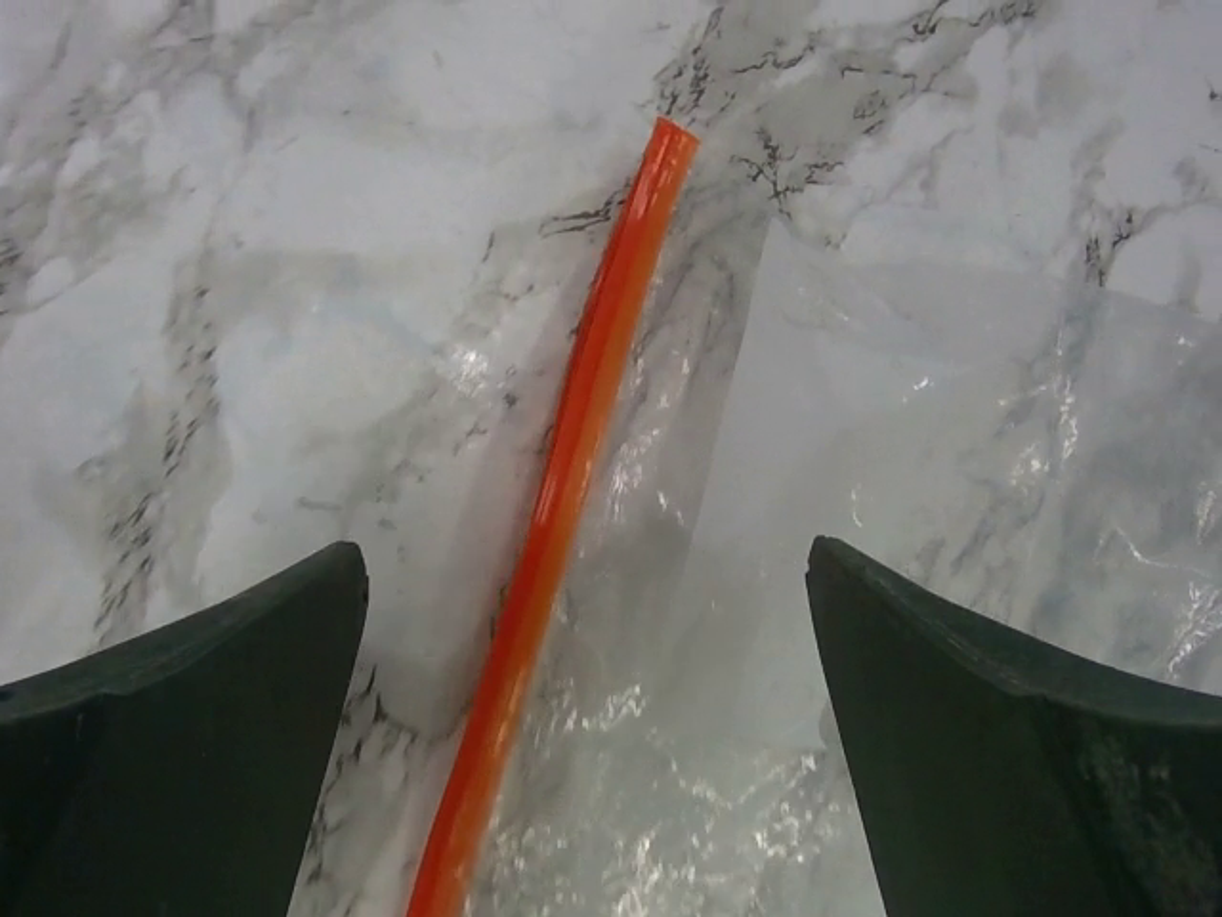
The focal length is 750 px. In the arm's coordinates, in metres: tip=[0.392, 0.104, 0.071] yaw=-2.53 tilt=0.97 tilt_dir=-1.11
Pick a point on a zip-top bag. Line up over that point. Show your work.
Zip-top bag: pixel (919, 478)
Where the gripper would land: (548, 553)
Gap right in the picture ≈ 0.120 m
Gap up in the picture ≈ 0.021 m
Picture right, in the arm's axes = (cos(yaw), sin(yaw)) = (cos(-2.53), sin(-2.53)) = (-0.819, -0.574)
Picture up, in the arm's axes = (-sin(yaw), cos(yaw)) = (0.574, -0.819)
Move = gap right × picture right + gap up × picture up = 0.120 × (-0.819, -0.574) + 0.021 × (0.574, -0.819) = (-0.086, -0.086) m
Goal = tip + move = (0.392, 0.104) + (-0.086, -0.086) = (0.306, 0.018) m
Distance to move = √((-0.086)² + (-0.086)²) = 0.122 m
Lined up already (within 0.02 m)? 0.122 ≥ 0.02, so no
